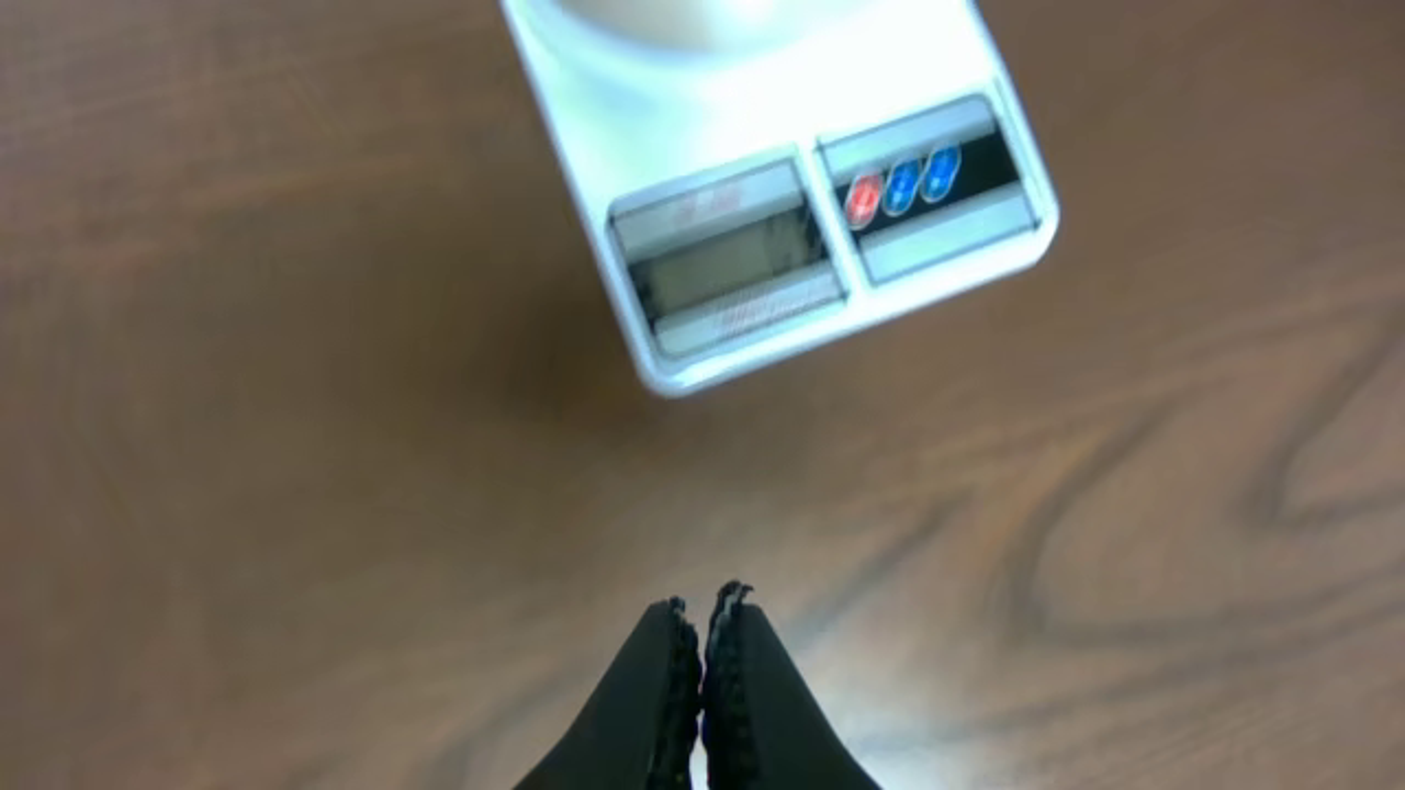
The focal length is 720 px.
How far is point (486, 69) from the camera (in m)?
0.262
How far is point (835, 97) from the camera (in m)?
0.241
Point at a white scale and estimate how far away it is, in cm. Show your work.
Position in the image: (806, 176)
Endpoints: (577, 204), (995, 50)
Span in the image = √((995 − 577)² + (204 − 50)²) = 445 px
Real span ≈ 15.5 cm
Distance = focal length × real span / span in the image = 720 × 15.5 / 445 = 25.1 cm
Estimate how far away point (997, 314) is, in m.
0.252
